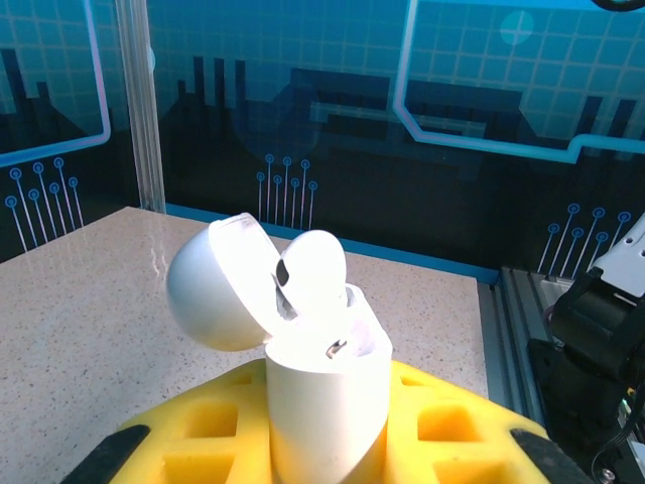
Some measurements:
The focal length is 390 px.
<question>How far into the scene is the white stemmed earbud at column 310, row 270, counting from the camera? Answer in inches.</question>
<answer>3.0in</answer>
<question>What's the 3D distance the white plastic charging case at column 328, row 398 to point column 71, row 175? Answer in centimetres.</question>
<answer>77.5cm</answer>
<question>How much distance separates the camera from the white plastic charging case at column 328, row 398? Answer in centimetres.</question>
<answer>5.6cm</answer>
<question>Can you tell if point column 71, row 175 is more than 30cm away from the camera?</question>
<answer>yes</answer>
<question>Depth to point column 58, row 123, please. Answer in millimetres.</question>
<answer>640mm</answer>
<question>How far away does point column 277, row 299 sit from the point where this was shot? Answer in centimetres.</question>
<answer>7.3cm</answer>
